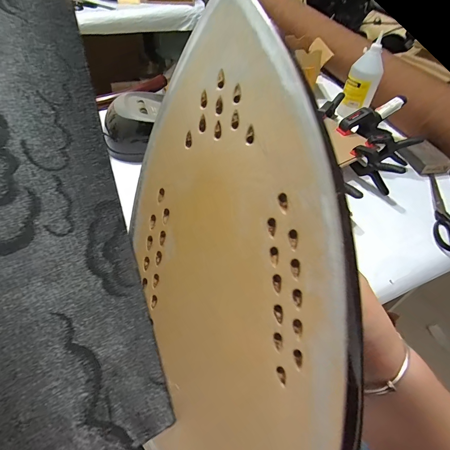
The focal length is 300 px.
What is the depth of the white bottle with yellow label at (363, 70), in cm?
77.3
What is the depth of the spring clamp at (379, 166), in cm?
60.4
